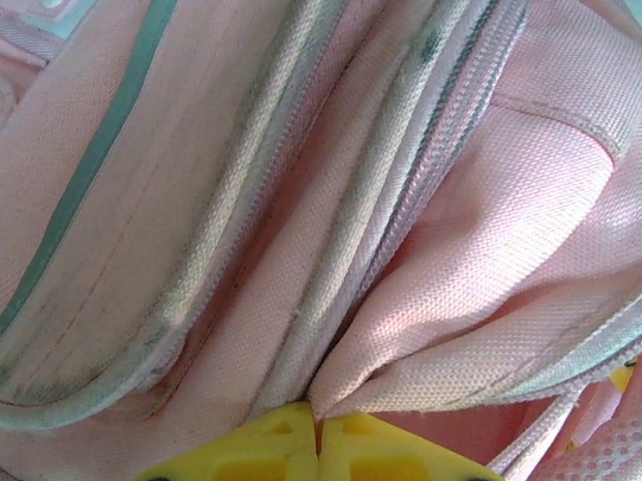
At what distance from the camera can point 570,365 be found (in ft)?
0.30

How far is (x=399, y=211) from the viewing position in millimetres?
93

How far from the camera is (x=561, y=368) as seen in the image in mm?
90

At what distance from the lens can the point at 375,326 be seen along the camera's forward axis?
0.290ft

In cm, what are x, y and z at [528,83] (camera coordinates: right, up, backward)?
(4.2, 3.2, -9.7)

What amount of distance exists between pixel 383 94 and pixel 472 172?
0.02 m

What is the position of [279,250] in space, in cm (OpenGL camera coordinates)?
(-0.8, -0.2, -9.4)

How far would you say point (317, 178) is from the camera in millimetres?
95

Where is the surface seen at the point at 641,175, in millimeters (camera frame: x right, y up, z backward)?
(67, 14, -100)

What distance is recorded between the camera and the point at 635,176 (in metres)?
0.10

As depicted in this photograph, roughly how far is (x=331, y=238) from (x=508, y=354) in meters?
0.04

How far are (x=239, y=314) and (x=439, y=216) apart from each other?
45 mm

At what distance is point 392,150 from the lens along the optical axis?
0.09m

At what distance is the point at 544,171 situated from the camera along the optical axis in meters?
0.09

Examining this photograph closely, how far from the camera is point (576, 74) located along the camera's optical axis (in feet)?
0.32

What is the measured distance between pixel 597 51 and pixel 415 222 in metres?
0.05

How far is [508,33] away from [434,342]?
0.06 metres

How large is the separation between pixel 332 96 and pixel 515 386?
0.07 meters
